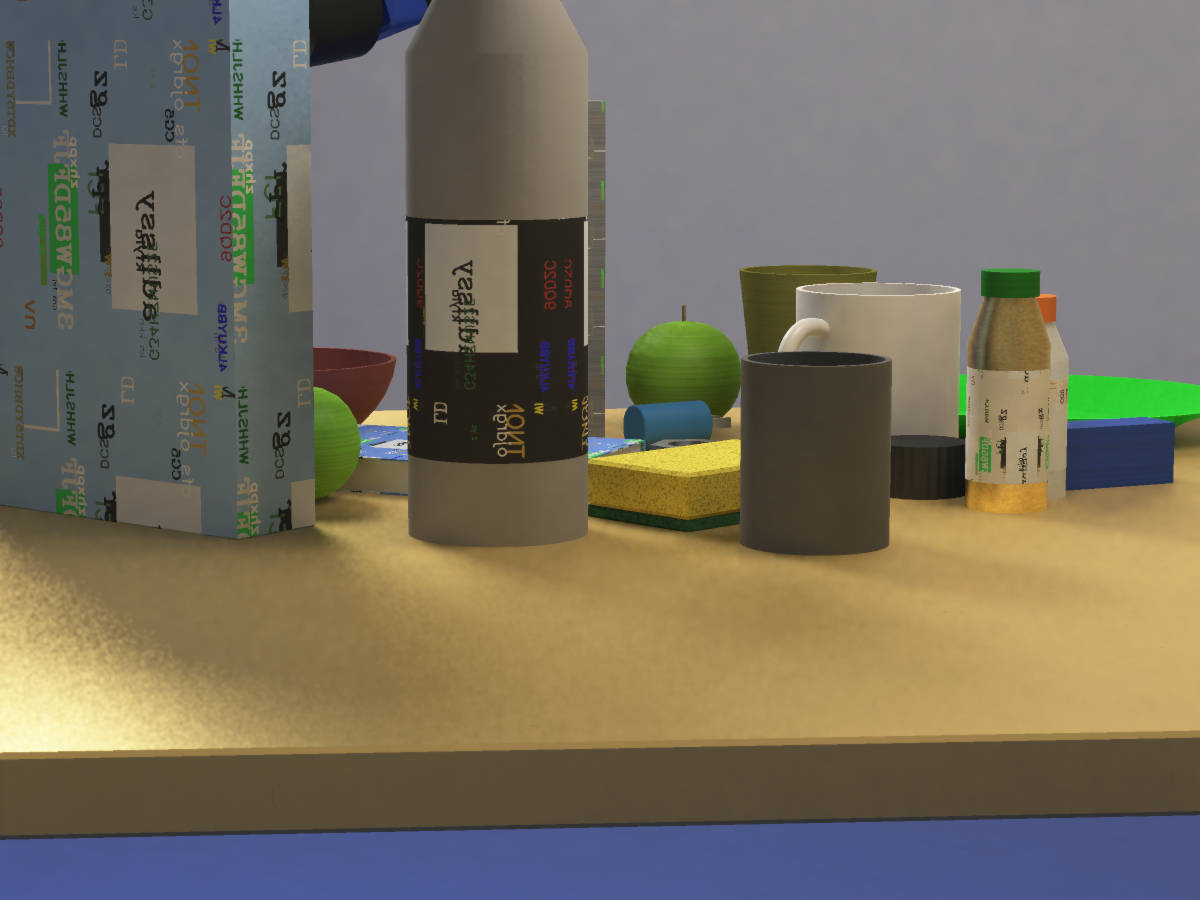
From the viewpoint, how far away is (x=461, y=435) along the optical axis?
134.1 cm

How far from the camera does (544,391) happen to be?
1342 mm

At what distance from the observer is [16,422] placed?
145.4 centimetres

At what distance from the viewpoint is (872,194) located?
4.10 metres

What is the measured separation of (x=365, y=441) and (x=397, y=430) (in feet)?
0.16

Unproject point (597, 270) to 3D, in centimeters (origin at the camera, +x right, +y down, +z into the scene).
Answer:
(-0.2, -10.9, 171.7)

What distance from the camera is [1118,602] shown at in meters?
1.21

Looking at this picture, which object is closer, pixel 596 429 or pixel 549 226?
pixel 549 226

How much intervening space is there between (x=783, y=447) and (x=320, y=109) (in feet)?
10.34

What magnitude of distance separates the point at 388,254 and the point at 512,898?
1650mm

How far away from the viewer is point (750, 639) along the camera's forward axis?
1.13 metres

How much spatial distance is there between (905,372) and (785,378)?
0.24 metres

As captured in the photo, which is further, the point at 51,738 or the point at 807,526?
the point at 807,526

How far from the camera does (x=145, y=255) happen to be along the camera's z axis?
1382mm

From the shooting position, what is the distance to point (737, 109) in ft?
13.62

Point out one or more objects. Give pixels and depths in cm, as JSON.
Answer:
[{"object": "cap", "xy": [927, 467], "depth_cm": 149.1}, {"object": "mug", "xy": [815, 452], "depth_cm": 131.7}]

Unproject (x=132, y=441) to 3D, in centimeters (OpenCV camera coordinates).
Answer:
(-23.1, -0.4, 140.2)
